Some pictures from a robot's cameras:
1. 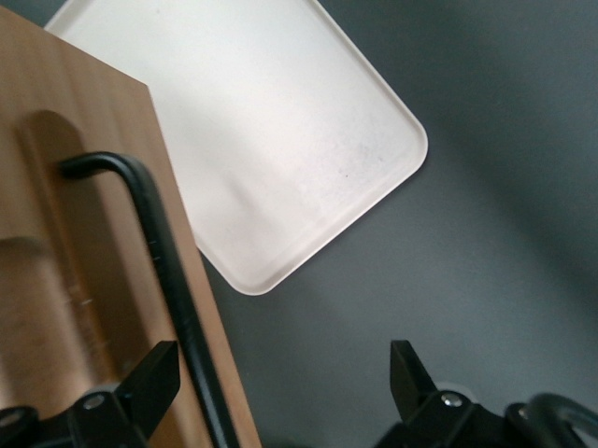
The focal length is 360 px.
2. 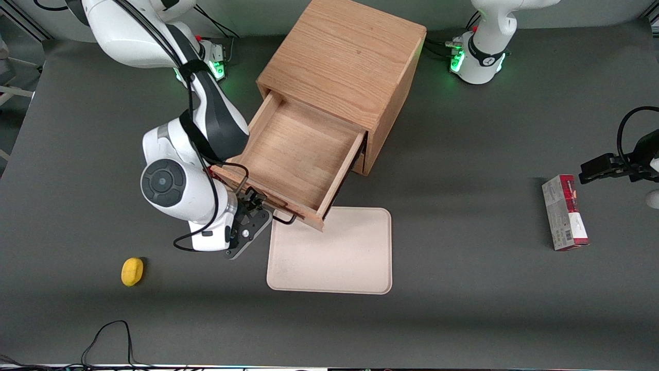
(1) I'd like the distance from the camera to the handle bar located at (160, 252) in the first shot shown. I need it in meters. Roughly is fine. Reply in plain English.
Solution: Looking through the camera, the handle bar located at (160, 252) in the first shot shown is about 0.16 m away.
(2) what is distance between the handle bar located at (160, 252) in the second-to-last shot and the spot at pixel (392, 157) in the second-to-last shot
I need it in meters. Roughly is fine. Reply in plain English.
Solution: The distance separating the handle bar located at (160, 252) in the second-to-last shot and the spot at pixel (392, 157) in the second-to-last shot is roughly 0.29 m.
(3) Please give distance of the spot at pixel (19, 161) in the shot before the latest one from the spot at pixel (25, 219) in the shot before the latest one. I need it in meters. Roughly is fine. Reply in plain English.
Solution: Measured point to point, the spot at pixel (19, 161) in the shot before the latest one and the spot at pixel (25, 219) in the shot before the latest one are 0.02 m apart.
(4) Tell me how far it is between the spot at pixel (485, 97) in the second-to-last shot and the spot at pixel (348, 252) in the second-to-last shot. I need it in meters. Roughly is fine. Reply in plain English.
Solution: The segment joining the spot at pixel (485, 97) in the second-to-last shot and the spot at pixel (348, 252) in the second-to-last shot has a length of 0.21 m.
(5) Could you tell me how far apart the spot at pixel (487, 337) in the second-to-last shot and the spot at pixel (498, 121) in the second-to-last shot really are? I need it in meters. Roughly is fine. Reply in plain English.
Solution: A string stretched from the spot at pixel (487, 337) in the second-to-last shot to the spot at pixel (498, 121) in the second-to-last shot would measure 0.23 m.
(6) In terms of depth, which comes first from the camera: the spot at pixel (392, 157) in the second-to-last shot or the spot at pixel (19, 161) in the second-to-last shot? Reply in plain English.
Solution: Comparing the spot at pixel (392, 157) in the second-to-last shot and the spot at pixel (19, 161) in the second-to-last shot, the smaller distance from the camera belongs to the spot at pixel (19, 161) in the second-to-last shot.
